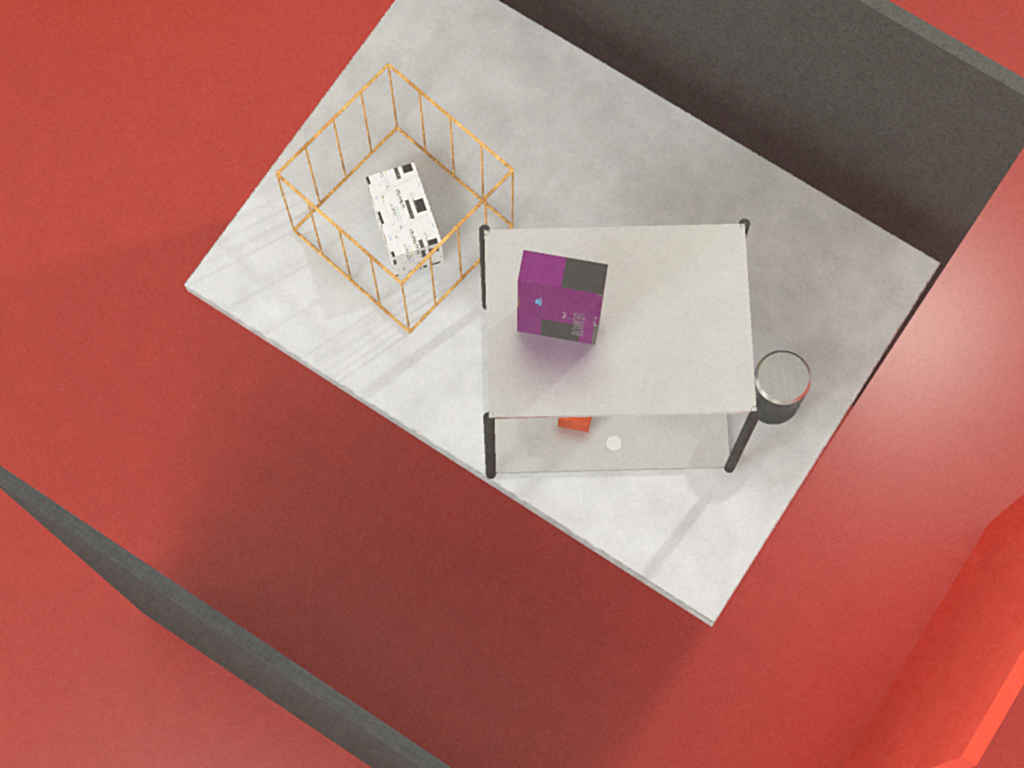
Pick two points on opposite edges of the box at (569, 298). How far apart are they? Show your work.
True size ≈ 9.7 cm
Edge pixels: (517, 289), (601, 304)
Size in the image = √((601 - 517)² + (304 - 289)²) = 85 px
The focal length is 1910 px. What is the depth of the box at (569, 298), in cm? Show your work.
Distance = focal length × true size / size in the image = 1910 × 9.7 / 85 = 218.0 cm
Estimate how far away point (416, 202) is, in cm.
258.2
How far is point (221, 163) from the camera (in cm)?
369.7
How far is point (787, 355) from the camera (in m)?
2.492
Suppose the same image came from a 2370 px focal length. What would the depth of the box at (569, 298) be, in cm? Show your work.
Distance = focal length × true size / size in the image = 2370 × 9.7 / 85 = 270.5 cm
